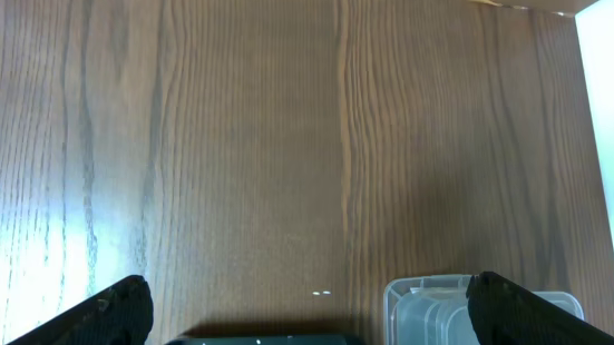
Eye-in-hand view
Question: Range to point (318, 31)? Roughly is fine. Reply in plain English.
Answer: Seen from the camera, point (318, 31) lies at a depth of 0.41 m.

Question: Distance of point (35, 253) from the lens? Roughly is fine. Reply in plain English.
Answer: Seen from the camera, point (35, 253) lies at a depth of 0.31 m.

Question: In this picture, how far from the camera is point (409, 215)? Roughly is fine. Reply in plain English.
Answer: From where the picture was taken, point (409, 215) is about 0.40 m away.

Question: What's the camera depth reading for point (89, 19)? Roughly is fine. Reply in plain English.
Answer: Relative to the camera, point (89, 19) sits at a depth of 0.36 m.

Question: In this picture, how far from the camera is point (317, 212)? Roughly is fine. Reply in plain English.
Answer: From the lens, point (317, 212) is about 0.38 m away.

Question: How far is point (217, 60) from where the picture was taken? Roughly is fine. Reply in plain English.
Answer: Point (217, 60) sits 0.38 m from the camera.

